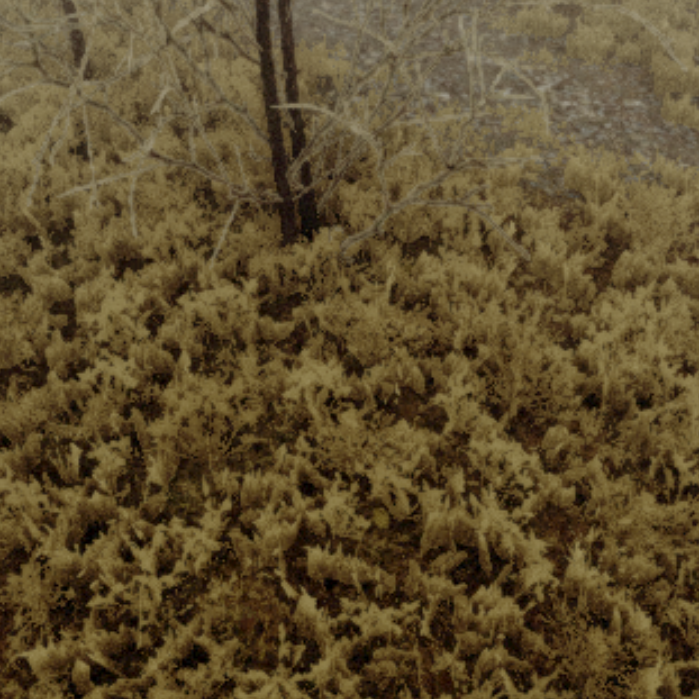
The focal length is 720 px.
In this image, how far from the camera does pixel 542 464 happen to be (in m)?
5.31

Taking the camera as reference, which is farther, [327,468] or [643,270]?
[643,270]

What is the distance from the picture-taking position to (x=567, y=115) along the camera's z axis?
8.01 meters

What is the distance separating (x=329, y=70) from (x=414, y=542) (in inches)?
216

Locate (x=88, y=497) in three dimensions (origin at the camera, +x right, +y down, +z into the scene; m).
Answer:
(-1.74, 0.93, 5.00)

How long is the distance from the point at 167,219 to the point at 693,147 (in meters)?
5.69

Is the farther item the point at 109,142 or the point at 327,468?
the point at 109,142

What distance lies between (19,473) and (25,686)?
1.22m

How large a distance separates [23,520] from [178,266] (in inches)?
91.6

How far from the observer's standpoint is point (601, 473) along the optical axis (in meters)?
5.06

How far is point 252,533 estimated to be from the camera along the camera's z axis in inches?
196

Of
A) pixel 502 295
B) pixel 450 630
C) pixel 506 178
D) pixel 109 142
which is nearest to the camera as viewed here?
pixel 450 630

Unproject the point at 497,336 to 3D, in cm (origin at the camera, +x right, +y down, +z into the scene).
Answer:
(106, -14, 525)

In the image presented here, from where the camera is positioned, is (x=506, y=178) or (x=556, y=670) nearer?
(x=556, y=670)

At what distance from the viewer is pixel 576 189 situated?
23.6ft

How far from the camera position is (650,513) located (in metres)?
4.68

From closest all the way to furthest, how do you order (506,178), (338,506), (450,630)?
(450,630) < (338,506) < (506,178)

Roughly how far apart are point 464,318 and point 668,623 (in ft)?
7.74

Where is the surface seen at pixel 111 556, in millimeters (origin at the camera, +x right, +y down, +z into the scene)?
(-1429, 1181, 4565)

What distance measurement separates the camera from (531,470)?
5095 millimetres

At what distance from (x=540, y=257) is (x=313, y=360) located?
2.36 metres

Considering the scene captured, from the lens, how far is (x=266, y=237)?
670cm

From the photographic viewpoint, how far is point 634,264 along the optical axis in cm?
619
